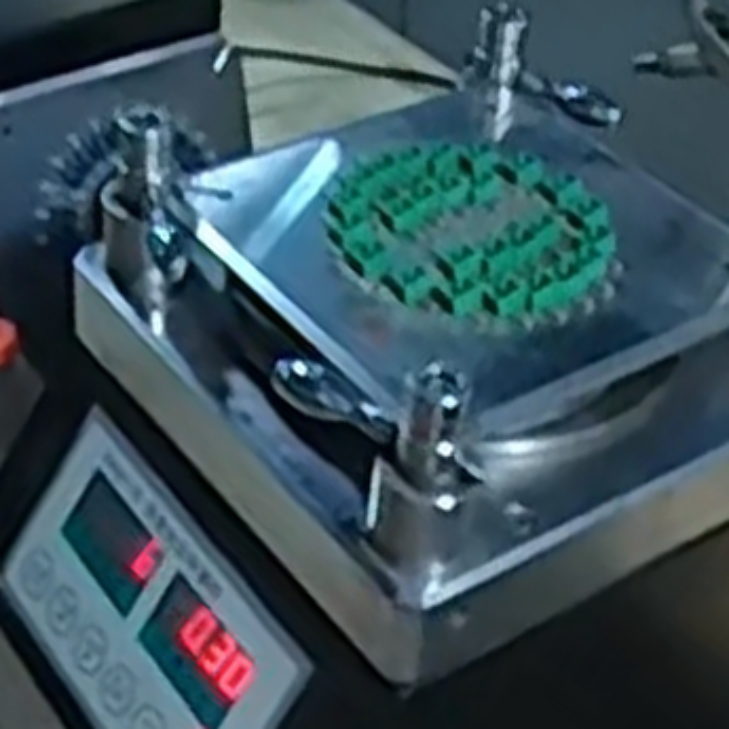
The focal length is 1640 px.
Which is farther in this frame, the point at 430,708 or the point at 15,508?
the point at 15,508

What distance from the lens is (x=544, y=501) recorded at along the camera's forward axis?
1.824 ft

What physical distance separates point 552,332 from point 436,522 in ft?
0.271

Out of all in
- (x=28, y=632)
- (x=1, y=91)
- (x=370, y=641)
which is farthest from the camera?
(x=1, y=91)

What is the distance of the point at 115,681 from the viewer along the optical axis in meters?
0.615

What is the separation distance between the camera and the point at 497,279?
57.4 centimetres

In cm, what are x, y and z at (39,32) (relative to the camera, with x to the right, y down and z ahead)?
(-17.7, -18.0, 87.4)

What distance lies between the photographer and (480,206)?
2.010 ft

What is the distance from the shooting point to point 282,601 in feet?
1.851

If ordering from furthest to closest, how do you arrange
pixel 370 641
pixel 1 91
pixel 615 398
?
pixel 1 91 → pixel 615 398 → pixel 370 641

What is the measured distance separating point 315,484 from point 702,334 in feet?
0.472

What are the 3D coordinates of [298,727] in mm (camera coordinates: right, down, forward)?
(-22, 121, 560)

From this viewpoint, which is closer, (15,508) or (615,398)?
(615,398)

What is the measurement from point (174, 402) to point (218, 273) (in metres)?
0.050

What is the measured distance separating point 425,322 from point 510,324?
0.094 feet

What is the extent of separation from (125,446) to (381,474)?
15.5cm

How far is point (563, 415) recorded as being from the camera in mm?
568

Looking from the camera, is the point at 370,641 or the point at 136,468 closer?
the point at 370,641

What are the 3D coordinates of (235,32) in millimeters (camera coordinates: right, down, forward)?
(-107, -278, 1357)

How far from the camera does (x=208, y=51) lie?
0.944 meters

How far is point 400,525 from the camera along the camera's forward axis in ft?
1.701

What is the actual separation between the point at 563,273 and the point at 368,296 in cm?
7.0

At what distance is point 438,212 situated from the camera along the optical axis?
0.607 meters
